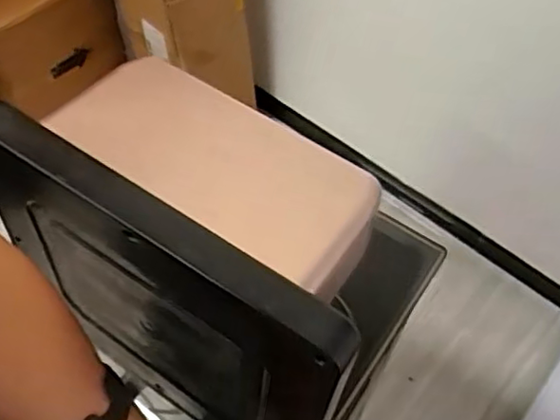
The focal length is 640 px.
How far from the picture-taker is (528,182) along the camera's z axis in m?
1.432

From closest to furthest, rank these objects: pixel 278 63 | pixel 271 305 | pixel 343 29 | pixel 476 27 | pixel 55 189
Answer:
pixel 271 305 → pixel 55 189 → pixel 476 27 → pixel 343 29 → pixel 278 63

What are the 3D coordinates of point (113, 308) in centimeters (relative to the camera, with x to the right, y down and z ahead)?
(-14.0, 8.3, 53.7)

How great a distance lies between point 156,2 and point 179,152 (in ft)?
3.171

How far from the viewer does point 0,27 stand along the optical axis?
1511 mm

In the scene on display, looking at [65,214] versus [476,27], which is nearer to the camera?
[65,214]

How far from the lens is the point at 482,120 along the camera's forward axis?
146.2cm

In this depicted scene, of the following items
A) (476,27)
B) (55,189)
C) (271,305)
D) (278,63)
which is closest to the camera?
(271,305)

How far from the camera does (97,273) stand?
1.651 ft

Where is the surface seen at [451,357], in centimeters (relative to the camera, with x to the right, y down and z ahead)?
(40.1, 34.7, 148.0)

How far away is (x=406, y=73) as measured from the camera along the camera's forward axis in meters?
1.515

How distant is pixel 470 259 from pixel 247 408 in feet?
4.059

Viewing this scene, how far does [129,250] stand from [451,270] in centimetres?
127.1

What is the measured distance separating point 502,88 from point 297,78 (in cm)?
52.4

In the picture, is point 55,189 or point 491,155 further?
point 491,155

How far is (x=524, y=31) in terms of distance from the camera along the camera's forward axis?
1.261 m

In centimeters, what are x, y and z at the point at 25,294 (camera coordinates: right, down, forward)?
(-14.7, 4.9, 37.0)

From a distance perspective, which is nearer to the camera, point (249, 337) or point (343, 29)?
point (249, 337)

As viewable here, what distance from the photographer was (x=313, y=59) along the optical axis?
161.1cm

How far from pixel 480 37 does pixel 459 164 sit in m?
0.316

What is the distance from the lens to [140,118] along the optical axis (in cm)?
46.8

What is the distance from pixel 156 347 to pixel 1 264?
8.22 inches

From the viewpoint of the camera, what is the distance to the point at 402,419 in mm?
1428
